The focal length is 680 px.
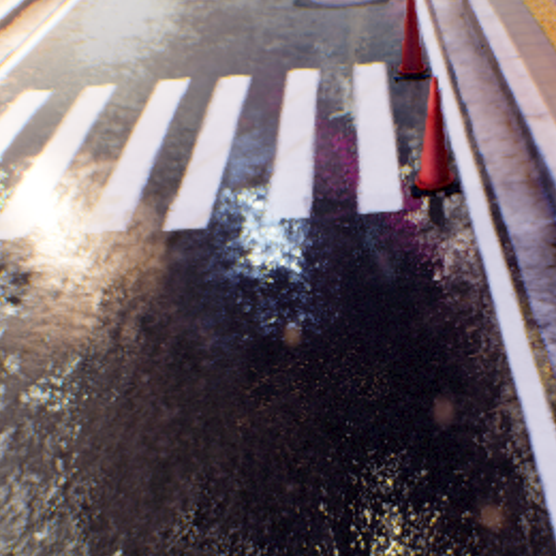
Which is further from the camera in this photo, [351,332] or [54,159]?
[54,159]

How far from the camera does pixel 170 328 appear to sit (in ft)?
14.8

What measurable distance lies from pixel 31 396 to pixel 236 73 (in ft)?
16.7

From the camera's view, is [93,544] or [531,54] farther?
[531,54]

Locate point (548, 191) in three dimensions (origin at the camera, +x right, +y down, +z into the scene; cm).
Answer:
(206, -64, 510)

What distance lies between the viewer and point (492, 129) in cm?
621

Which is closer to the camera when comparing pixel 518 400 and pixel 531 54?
pixel 518 400

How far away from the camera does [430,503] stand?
309 cm

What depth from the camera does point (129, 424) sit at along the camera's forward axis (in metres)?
3.85

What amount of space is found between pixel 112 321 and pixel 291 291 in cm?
119

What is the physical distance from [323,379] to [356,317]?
58 cm

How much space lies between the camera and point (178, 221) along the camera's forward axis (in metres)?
5.63

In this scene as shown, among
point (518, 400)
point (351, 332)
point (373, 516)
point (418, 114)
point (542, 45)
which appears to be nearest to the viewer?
point (373, 516)

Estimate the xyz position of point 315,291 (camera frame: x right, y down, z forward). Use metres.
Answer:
(0.27, 0.12, 4.61)

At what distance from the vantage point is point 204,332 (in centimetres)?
442

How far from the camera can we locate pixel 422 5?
9492mm

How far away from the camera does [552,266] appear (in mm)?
4436

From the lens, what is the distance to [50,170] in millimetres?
6712

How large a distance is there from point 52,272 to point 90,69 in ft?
14.4

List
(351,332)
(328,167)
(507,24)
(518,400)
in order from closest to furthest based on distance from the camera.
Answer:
(518,400) → (351,332) → (328,167) → (507,24)

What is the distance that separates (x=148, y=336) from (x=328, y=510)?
1.83m

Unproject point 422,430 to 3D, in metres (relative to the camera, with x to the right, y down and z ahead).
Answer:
(0.77, 0.81, 3.47)

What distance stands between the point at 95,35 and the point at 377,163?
5622 mm
